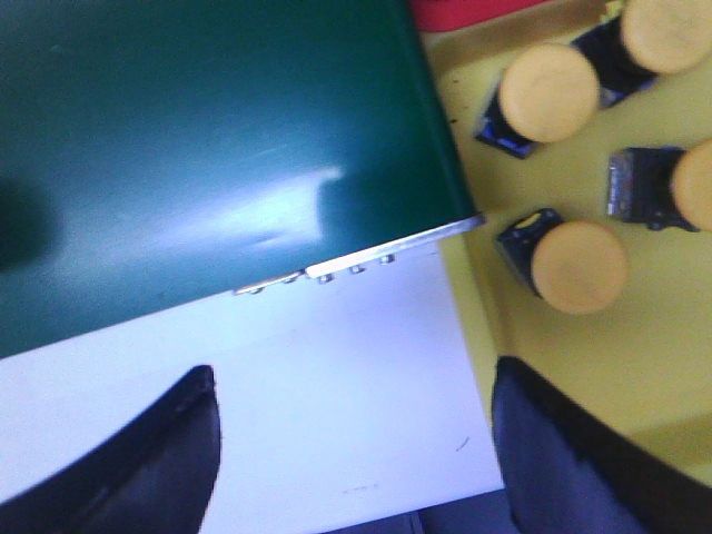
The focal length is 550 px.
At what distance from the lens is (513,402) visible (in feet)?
0.33

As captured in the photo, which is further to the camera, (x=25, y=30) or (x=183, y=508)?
(x=25, y=30)

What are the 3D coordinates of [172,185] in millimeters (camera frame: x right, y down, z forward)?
(-75, -29, 230)

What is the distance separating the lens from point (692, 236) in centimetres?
29.3

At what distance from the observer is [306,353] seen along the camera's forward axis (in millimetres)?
306

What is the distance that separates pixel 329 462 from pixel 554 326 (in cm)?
14.6

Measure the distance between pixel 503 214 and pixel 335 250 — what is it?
0.11 m

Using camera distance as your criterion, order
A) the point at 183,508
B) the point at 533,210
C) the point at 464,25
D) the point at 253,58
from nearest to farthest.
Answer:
the point at 183,508, the point at 253,58, the point at 464,25, the point at 533,210

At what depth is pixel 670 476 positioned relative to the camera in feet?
0.23

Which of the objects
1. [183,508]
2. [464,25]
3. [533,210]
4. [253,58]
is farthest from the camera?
[533,210]

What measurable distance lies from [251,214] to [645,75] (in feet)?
0.60

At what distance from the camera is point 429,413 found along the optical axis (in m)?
0.30

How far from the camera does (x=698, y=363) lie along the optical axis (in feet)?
0.98

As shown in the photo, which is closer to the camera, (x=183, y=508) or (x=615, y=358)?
(x=183, y=508)

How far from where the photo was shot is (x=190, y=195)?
0.23 metres

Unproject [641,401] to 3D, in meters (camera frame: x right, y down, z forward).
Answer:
(0.157, 0.080, 0.301)

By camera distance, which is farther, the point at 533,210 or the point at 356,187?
the point at 533,210

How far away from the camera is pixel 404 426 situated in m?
0.31

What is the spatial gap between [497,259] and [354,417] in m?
0.12

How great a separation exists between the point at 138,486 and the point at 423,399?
0.24m

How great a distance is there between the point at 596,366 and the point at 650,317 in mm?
38

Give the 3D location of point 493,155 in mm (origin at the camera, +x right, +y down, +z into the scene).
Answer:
(75, -53, 293)

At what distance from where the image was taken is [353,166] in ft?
0.75
